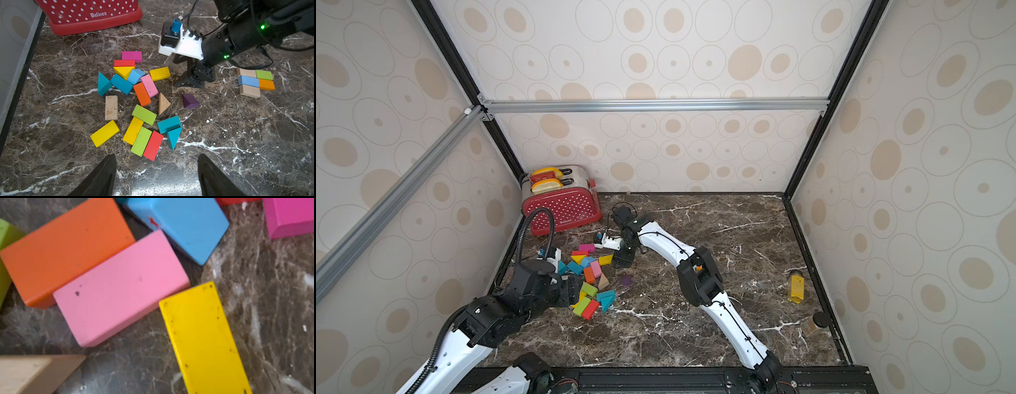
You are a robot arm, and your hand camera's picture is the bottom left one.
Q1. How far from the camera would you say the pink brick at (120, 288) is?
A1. 4.5 inches.

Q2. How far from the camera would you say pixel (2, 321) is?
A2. 5.5 inches.

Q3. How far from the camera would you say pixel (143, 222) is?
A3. 5.1 inches.

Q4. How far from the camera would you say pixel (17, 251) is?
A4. 5.0 inches.

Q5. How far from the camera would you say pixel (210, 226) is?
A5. 4.6 inches.

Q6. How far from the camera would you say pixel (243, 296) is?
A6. 4.5 inches.

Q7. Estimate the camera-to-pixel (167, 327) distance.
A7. 4.2 inches or so.

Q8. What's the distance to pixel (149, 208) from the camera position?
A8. The camera is 4.2 inches from pixel (149, 208).

